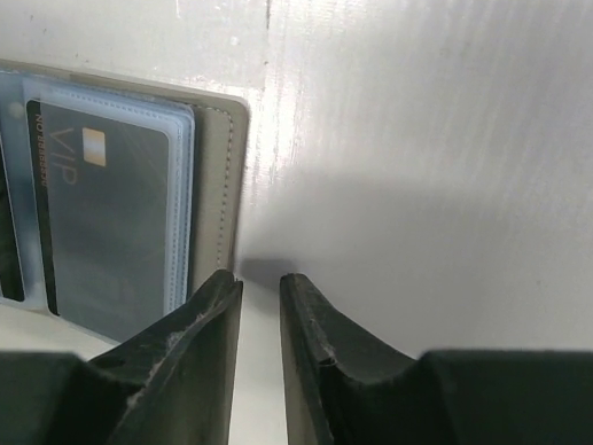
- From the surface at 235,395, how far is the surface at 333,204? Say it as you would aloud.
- nine centimetres
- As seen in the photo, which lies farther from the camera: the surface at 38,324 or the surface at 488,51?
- the surface at 38,324
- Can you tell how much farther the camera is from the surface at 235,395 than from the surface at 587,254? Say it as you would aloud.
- five centimetres
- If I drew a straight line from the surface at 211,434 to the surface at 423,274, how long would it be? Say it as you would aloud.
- eight centimetres
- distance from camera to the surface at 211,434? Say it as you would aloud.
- eight centimetres
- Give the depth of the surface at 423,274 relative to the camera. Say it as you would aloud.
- fourteen centimetres
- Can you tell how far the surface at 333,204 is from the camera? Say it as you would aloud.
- fourteen centimetres
